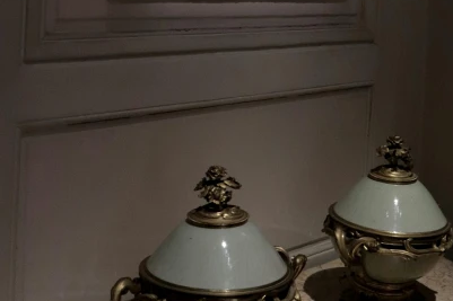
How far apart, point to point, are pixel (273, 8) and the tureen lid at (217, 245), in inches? about 23.0 inches
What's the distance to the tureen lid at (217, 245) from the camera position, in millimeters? about 1706 millimeters
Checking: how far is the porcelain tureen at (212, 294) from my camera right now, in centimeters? about 165.3 centimeters
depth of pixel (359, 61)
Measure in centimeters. about 240.7 centimeters
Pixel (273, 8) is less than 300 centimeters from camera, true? yes
